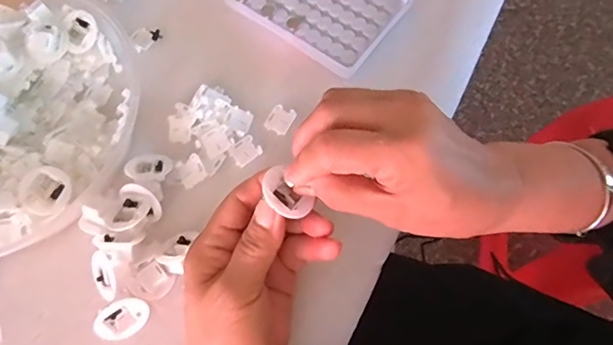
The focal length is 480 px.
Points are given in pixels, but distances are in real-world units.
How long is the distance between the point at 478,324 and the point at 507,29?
101.7 cm

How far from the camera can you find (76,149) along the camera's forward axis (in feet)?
1.147

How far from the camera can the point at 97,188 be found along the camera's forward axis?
1.140 feet

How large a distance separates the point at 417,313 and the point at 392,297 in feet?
0.091

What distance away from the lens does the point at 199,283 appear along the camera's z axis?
0.890 ft

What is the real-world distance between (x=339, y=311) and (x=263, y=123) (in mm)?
150

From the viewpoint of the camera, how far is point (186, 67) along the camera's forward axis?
39.9 cm

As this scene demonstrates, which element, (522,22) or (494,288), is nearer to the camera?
(494,288)

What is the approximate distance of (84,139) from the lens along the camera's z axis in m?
0.355

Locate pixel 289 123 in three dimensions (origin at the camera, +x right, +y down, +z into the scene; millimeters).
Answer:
(-13, -38, 370)

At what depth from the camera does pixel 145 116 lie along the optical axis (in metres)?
0.389

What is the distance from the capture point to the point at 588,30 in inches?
48.51

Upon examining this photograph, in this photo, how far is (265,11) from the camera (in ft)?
1.315

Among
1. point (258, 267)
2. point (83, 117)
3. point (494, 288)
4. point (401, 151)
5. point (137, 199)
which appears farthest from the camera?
point (494, 288)

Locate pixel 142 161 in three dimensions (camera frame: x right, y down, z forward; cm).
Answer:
(-12.1, -0.8, 35.6)

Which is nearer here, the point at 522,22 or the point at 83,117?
the point at 83,117

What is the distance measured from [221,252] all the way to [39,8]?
25.7 cm

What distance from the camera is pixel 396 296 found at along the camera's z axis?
0.463 metres

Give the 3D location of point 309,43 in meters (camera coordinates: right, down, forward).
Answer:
(0.002, -0.103, 0.387)

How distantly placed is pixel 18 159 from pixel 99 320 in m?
0.137

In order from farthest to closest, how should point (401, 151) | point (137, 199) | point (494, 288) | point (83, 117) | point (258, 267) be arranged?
point (494, 288) → point (83, 117) → point (137, 199) → point (258, 267) → point (401, 151)

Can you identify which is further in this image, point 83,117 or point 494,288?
point 494,288

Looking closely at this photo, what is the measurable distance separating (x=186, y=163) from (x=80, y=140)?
7.9 cm
